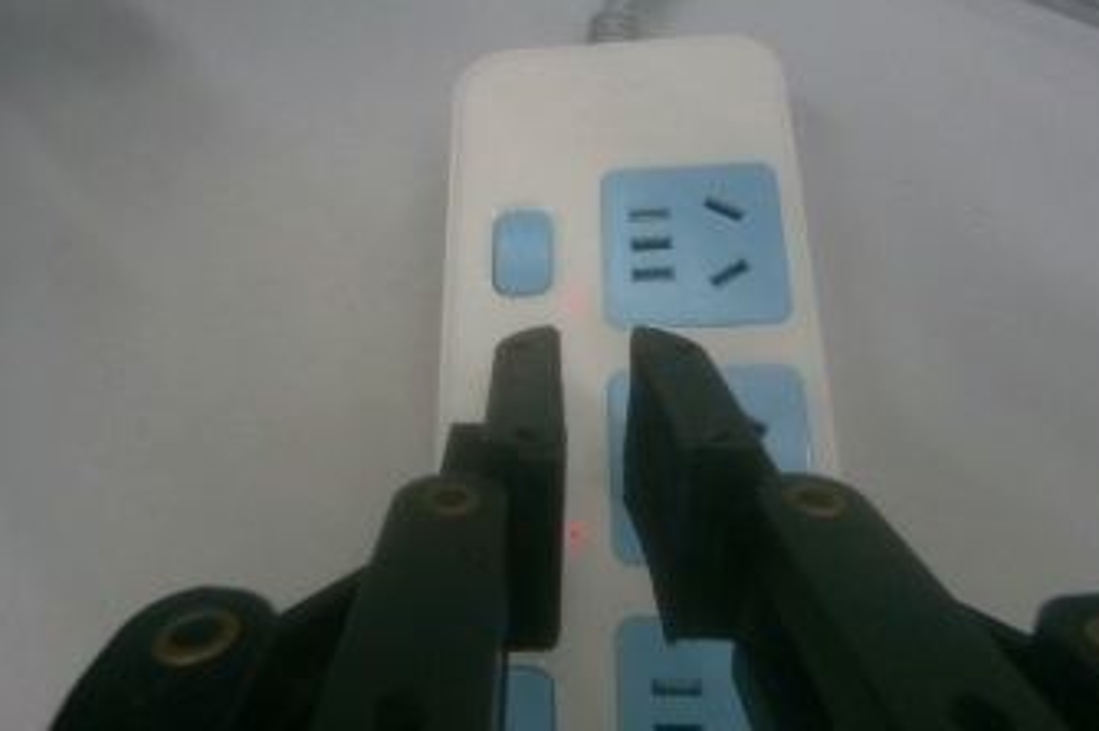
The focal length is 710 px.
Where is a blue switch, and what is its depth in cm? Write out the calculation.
Pixel: (523, 244)
Opposite edges: (493, 254), (552, 254)
Size in pixels = 552 - 493 = 59 px
Actual size ≈ 1.2 cm
Distance from the camera = focal length · actual size / size in pixels = 710 · 1.2 / 59 = 14.4 cm
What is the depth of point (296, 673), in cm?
6.1
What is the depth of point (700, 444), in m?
0.074
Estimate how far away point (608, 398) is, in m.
0.127
